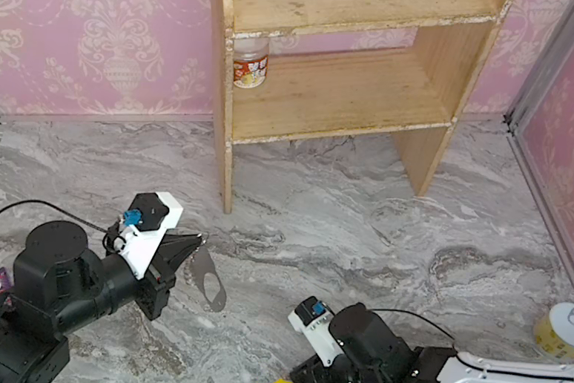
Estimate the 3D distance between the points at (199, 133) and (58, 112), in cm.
33.7
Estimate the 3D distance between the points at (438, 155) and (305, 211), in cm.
26.6
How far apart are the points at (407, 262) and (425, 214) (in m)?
0.124
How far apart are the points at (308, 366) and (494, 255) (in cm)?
45.1
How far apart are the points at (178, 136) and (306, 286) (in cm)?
44.1
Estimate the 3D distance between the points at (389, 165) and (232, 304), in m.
0.461
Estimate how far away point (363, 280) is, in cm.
97.7
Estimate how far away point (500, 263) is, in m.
1.000
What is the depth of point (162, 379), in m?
0.865
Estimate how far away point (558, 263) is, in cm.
100.0
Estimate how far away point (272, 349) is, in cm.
89.6
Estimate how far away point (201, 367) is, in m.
0.876
